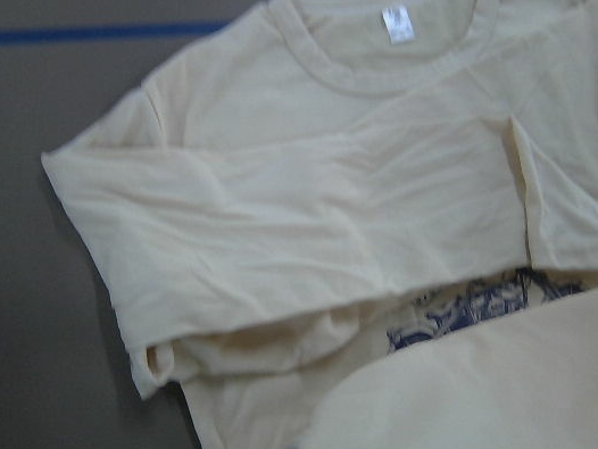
Prompt: How far into the scene is the spot at pixel (302, 288), counting from the camera? (Unit: millimeters)
Response: 345 mm.

Prompt: Hey, which is nearer the camera, the spot at pixel (297, 135) or the spot at pixel (107, 412)?
Response: The spot at pixel (107, 412).

Prompt: The spot at pixel (230, 147): more than 700 mm from the lens or not?
Response: No.

Prompt: How far does the spot at pixel (215, 139) lie from the point of view of this shot? (Unit: millimeters)
Response: 362 mm.

Prompt: How far is the spot at pixel (27, 99) from where the picture was taken? (Unit: millimeters)
Response: 345 mm.

Prompt: Based on this photo, what's the distance between the spot at pixel (27, 99) and the spot at pixel (107, 412)? (Unit: millimeters)
Response: 209 mm.

Prompt: Depth of the spot at pixel (435, 116) from the viewer? (Unit: millimeters)
Response: 394 mm.

